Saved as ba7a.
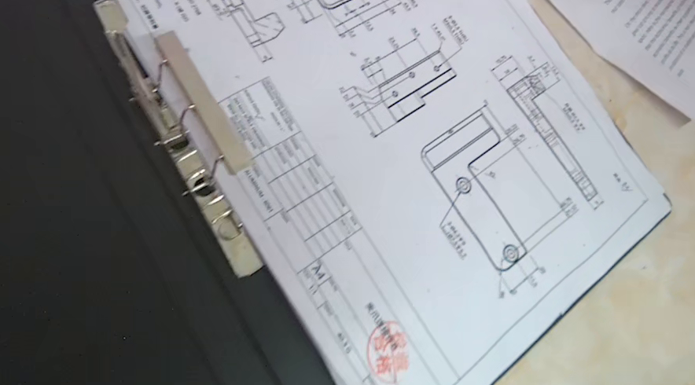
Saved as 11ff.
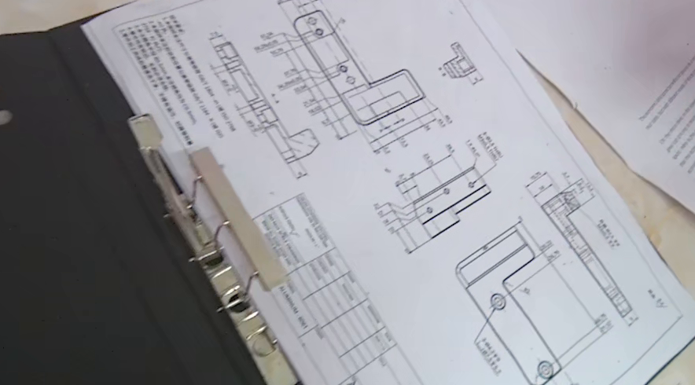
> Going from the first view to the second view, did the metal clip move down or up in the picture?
down
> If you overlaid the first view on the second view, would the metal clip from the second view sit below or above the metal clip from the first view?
below
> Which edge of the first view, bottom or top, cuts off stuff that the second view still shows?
top
